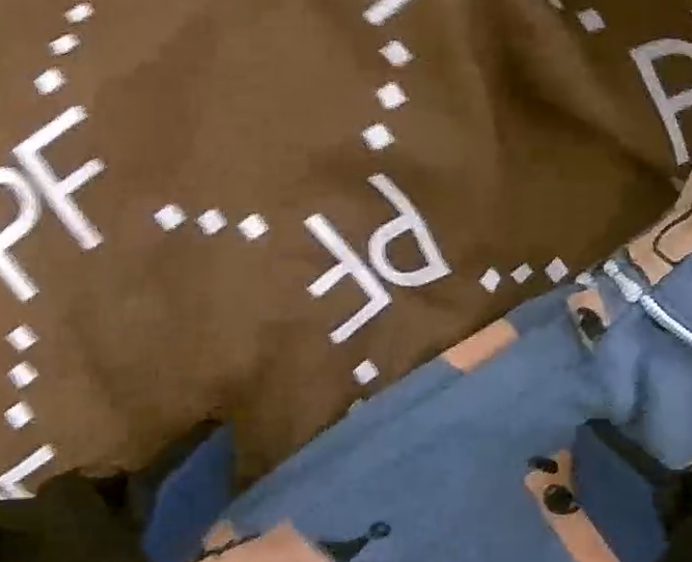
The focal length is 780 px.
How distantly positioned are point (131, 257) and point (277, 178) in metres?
0.03

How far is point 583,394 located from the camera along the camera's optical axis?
0.15m

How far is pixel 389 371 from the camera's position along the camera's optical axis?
0.549 ft

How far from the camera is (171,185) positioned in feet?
0.51

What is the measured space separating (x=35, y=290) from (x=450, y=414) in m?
0.09

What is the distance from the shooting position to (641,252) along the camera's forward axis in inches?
5.93

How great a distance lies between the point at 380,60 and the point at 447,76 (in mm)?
13

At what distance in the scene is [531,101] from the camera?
0.15m

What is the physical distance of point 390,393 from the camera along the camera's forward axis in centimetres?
16.1

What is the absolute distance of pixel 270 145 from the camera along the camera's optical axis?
0.15 meters

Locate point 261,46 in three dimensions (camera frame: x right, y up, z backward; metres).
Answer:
(-0.017, 0.047, -0.150)

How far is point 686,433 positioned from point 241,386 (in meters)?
0.09

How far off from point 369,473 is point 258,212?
0.194 ft

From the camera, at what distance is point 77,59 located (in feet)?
0.48

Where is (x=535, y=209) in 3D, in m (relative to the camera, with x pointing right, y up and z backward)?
(0.040, 0.015, -0.160)

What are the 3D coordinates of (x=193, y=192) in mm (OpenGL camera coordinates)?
(-31, 18, -155)

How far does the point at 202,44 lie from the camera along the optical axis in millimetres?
150

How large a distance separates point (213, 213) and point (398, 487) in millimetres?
69
